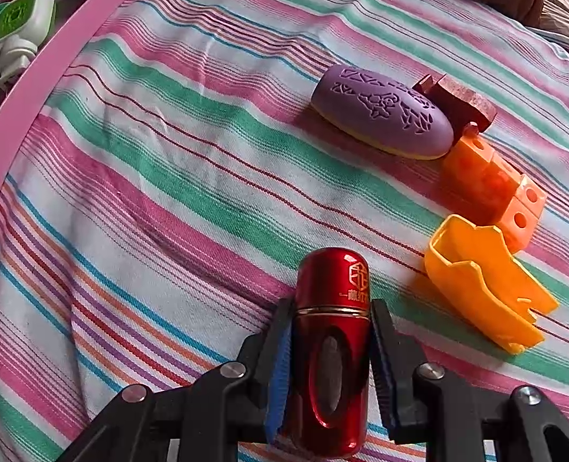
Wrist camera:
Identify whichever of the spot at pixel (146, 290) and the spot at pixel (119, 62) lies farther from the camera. the spot at pixel (119, 62)
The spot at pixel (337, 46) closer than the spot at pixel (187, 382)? no
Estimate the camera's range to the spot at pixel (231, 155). 14.9 cm
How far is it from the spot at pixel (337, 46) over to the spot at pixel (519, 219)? 15.5 cm
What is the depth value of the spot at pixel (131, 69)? 16.8 cm
